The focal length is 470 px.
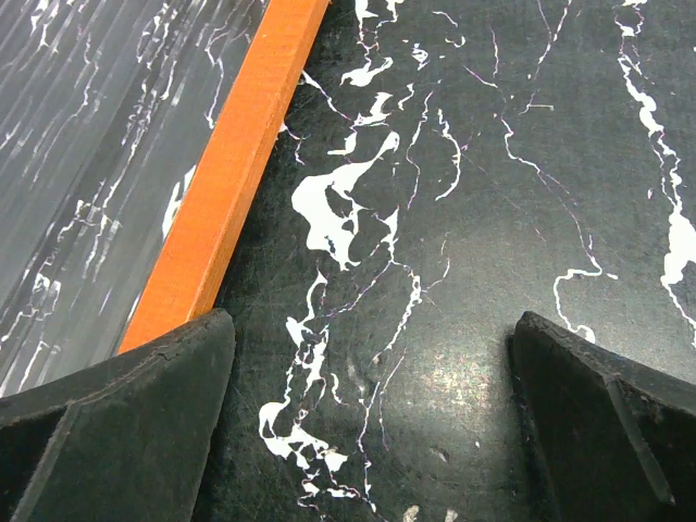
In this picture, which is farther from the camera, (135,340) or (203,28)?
(203,28)

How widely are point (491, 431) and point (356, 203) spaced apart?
0.09 metres

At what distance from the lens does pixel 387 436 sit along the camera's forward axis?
145 mm

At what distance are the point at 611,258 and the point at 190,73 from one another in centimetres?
17.9

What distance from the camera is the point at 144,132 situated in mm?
191

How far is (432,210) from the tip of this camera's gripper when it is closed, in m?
0.05

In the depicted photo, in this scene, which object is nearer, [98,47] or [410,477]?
[410,477]

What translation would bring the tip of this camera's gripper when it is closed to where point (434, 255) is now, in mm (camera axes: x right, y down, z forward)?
(22, -21, 15)

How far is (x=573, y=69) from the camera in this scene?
0.610ft

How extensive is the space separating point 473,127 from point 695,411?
0.14m

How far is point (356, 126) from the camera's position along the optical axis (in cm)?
18.6

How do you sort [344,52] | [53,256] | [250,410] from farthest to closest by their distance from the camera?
[344,52], [53,256], [250,410]

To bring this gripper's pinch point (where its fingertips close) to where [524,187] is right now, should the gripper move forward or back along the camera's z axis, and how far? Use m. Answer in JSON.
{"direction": "forward", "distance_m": 0.020}

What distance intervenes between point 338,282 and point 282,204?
3.8 centimetres

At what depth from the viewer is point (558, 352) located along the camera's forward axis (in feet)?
0.36

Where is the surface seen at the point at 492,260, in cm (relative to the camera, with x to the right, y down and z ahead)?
(5.0, 0.0, 16.1)

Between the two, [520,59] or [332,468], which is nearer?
[332,468]

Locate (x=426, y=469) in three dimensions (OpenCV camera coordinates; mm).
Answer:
(24, 63, 140)

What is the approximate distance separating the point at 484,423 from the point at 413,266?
56 mm

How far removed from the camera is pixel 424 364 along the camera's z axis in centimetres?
15.1

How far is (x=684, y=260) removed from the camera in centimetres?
15.3

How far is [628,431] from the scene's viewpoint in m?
0.08

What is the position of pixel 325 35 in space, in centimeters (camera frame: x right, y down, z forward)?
(-0.9, -9.8, 20.5)

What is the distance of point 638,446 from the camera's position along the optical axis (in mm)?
75

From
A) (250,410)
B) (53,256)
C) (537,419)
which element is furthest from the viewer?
(53,256)

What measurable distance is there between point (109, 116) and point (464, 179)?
0.14 m

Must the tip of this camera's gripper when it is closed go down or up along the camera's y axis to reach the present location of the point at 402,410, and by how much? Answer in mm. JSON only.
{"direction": "down", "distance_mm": 28}
